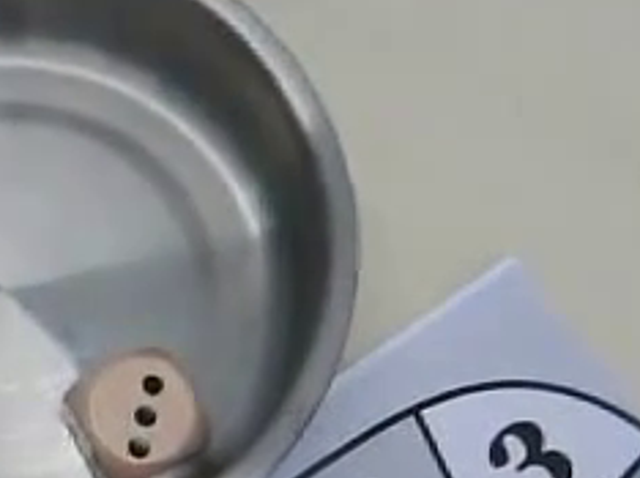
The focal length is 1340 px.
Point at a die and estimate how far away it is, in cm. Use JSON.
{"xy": [135, 419], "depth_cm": 32.8}
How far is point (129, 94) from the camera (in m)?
0.38
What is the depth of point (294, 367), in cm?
32.7
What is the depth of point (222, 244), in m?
0.37
